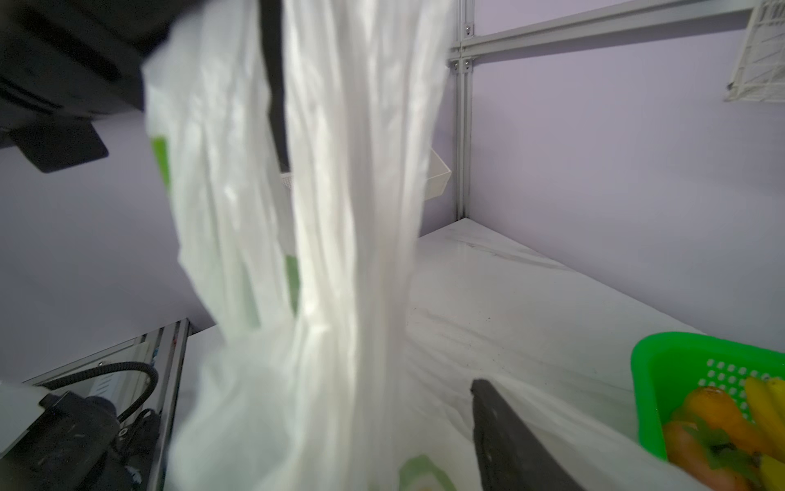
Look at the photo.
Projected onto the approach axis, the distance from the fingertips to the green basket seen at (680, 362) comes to 0.135 metres.
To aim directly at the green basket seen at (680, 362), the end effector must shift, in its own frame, down.
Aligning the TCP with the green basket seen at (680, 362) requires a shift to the right.
